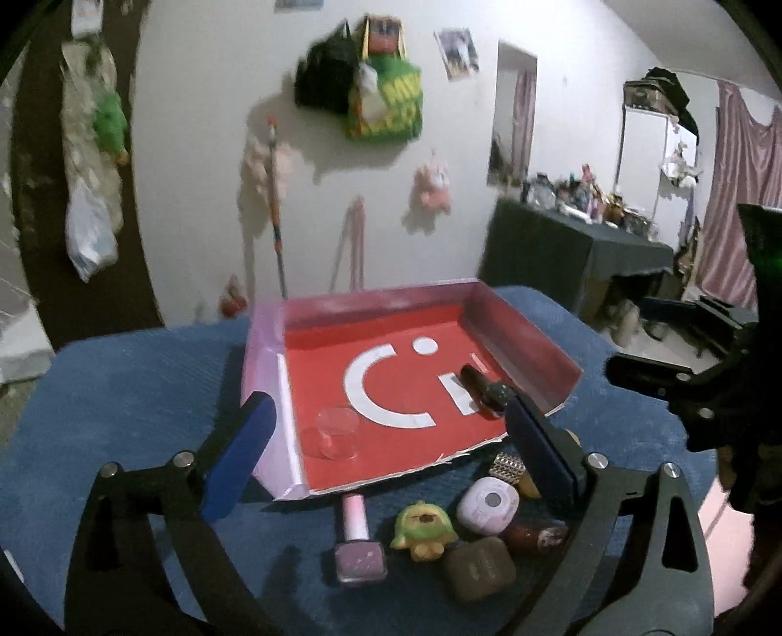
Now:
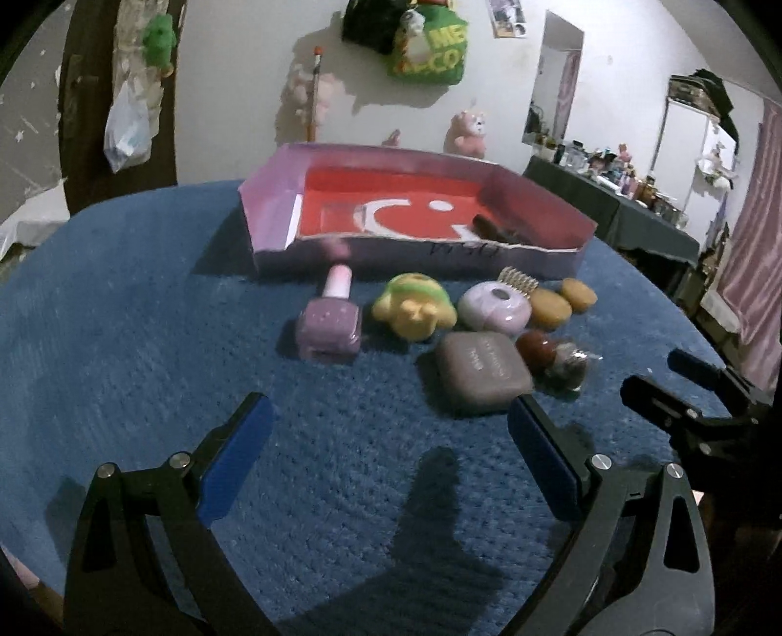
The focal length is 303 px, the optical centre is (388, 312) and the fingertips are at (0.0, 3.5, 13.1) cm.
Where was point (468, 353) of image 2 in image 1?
[469, 568]
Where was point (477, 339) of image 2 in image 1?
[475, 552]
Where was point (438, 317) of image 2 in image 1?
[443, 547]
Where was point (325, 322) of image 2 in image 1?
[359, 570]
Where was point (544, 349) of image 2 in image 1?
[528, 539]
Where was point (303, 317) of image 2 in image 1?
[339, 563]
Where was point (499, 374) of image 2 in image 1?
[492, 577]
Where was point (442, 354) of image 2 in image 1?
[449, 571]
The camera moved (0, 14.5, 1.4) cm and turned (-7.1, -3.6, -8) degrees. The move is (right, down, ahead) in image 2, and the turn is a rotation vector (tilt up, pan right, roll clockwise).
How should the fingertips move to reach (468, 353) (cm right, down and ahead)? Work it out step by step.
Same point in image 1: (469, 568)
Lens distortion: too large to triangulate
Estimated depth ≈ 15.2 cm
Right of the camera = (x - centre x) * depth / focal length = (468 - 388) * 15.2 / 303 = 4.0 cm
Down from the camera = (y - centre y) * depth / focal length = (353 - 312) * 15.2 / 303 = 2.1 cm
Offset = (right, down, depth) - fingertips = (4.0, 2.1, 15.2) - (0.0, 3.5, 13.1) = (4.0, -1.4, 2.1) cm
Between the fingers? no
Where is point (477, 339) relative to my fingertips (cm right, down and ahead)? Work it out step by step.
Same point in image 1: (475, 552)
Lens distortion: too large to triangulate
Estimated depth ≈ 16.1 cm
Right of the camera ≈ 4.9 cm
Down from the camera ≈ 1.5 cm
Offset = (right, down, depth) - fingertips = (4.9, 1.5, 16.1) - (0.0, 3.5, 13.1) = (4.9, -2.0, 3.0) cm
Between the fingers? no
